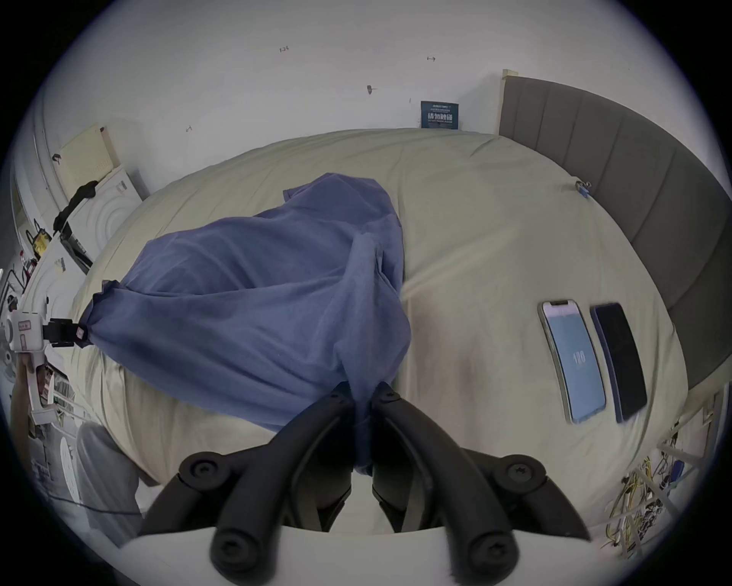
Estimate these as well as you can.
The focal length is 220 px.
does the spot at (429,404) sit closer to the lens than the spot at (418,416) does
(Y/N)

N

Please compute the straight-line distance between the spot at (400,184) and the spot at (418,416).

380 millimeters

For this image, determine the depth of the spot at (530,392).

152 millimeters

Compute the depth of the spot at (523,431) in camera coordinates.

133 millimeters

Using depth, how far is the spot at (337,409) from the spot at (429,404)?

114 millimeters

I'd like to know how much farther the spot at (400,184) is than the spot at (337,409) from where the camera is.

279 millimeters

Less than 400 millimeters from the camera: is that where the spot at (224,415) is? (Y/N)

Y

